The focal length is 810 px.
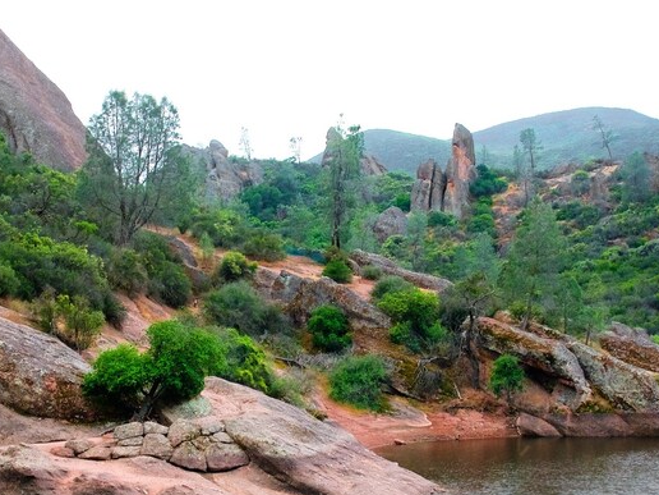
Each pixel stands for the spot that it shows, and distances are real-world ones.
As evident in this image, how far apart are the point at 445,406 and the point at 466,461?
39.4 ft

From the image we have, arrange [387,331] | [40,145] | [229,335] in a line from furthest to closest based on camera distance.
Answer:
[40,145] → [387,331] → [229,335]

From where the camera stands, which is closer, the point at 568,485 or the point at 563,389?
the point at 568,485

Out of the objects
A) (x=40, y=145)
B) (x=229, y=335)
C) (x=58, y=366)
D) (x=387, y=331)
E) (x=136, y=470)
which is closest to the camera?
(x=136, y=470)

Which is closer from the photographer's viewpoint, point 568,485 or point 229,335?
point 568,485

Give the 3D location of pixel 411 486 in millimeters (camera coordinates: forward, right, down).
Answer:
(25882, 2609, 7645)

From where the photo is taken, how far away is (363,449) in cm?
2851

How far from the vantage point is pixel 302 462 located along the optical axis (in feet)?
83.6

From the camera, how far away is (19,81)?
64.9 meters

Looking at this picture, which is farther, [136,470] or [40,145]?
[40,145]

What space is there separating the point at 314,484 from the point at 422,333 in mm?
26076

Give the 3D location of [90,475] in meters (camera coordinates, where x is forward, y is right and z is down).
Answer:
(21.50, -6.58, 6.25)

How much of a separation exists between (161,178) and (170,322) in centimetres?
2216

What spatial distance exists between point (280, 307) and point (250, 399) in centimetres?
2139

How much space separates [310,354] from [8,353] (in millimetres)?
23527

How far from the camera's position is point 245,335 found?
43.1 meters

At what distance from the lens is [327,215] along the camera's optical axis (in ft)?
217

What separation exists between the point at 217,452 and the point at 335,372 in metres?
19.6

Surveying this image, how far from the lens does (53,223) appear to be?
137 ft

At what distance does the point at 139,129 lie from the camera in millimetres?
49382

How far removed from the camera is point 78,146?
67.7 metres

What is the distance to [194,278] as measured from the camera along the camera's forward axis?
50768 millimetres

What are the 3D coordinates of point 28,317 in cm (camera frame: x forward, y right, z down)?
(3044, -1168, 272)
